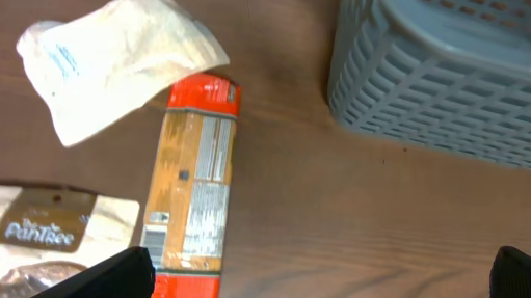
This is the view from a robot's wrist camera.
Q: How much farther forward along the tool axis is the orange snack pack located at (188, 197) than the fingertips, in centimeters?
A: 23.8 cm
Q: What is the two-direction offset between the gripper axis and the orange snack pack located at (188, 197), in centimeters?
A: Left 13.6 cm; down 14.1 cm
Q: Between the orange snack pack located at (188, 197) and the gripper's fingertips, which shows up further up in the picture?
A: The orange snack pack located at (188, 197)
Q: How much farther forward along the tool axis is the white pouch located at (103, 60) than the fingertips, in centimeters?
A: 31.5 cm
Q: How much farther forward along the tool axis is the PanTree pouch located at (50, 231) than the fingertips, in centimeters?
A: 18.8 cm
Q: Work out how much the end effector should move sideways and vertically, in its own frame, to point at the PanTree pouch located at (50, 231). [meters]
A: Left 0.257 m; down 0.146 m
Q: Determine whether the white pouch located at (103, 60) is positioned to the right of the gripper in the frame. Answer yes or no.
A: No
